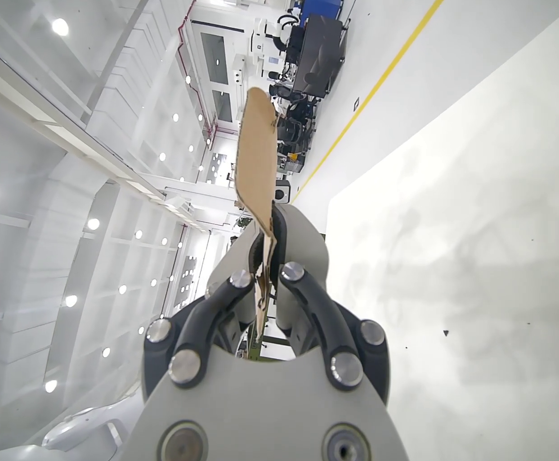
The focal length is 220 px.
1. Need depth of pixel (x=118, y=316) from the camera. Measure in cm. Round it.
513 cm
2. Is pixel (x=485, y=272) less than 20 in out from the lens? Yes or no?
yes
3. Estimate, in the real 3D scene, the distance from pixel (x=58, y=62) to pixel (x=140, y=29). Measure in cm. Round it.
199 cm
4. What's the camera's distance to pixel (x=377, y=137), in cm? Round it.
164 cm
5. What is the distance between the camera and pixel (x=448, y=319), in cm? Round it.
28 cm
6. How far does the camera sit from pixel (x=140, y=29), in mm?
3896 mm
